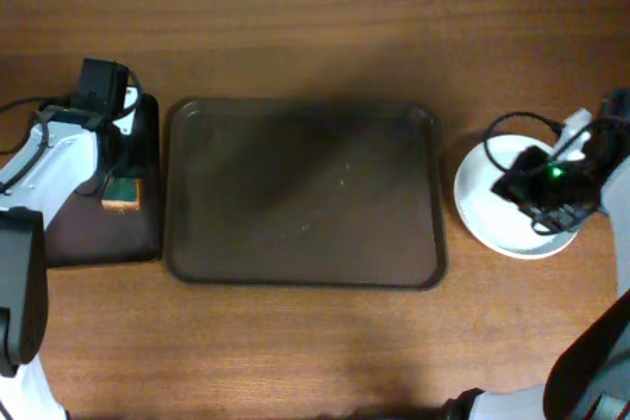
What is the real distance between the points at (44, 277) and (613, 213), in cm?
50.1
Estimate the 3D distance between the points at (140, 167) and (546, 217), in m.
0.510
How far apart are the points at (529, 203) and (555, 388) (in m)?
0.311
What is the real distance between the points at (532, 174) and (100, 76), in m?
0.525
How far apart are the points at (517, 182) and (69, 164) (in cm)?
51.5
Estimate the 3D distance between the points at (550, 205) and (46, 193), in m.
0.563
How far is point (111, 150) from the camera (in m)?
0.711
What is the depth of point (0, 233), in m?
0.483
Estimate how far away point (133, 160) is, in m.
0.859
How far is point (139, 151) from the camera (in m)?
0.860
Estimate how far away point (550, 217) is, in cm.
75.9
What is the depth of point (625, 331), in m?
0.433
